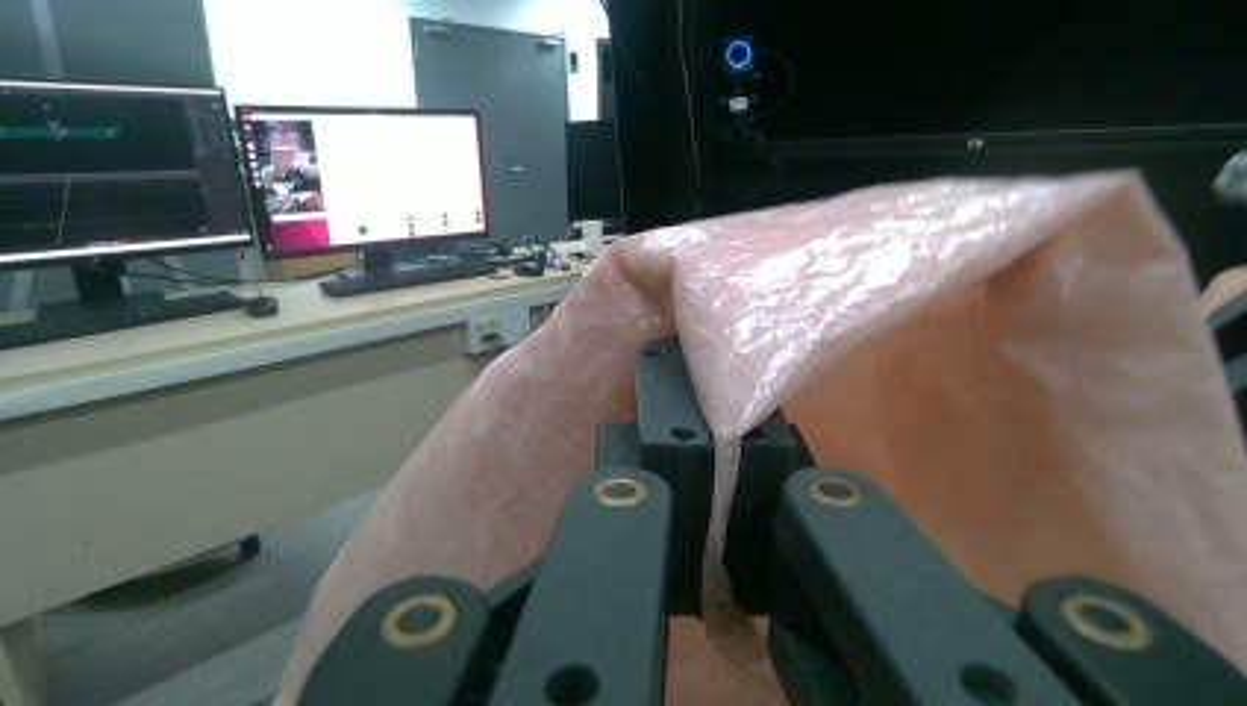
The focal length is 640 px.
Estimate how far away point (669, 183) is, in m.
1.481
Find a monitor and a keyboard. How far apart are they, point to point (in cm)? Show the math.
Monitor: at (366, 175), depth: about 161.2 cm
Keyboard: at (72, 319), depth: about 123.7 cm
Offset in the image plane: about 57.4 cm
Depth offset = 161.2 - 123.7 = 37.5 cm
Total distance = sqrt(offset in the image plane^2 + depth offset^2) = sqrt(57.4^2 + 37.5^2) = 68.6 cm
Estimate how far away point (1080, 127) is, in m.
1.027
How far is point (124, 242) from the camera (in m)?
1.333
